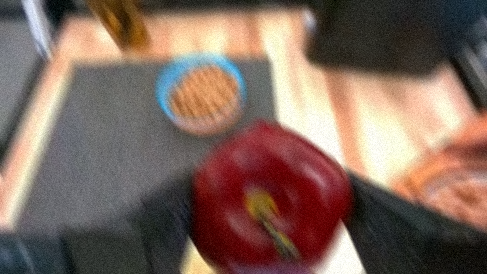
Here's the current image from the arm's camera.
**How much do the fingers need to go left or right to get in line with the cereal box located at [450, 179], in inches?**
right by 8.3 inches

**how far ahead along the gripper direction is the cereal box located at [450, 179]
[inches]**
~5.4 inches

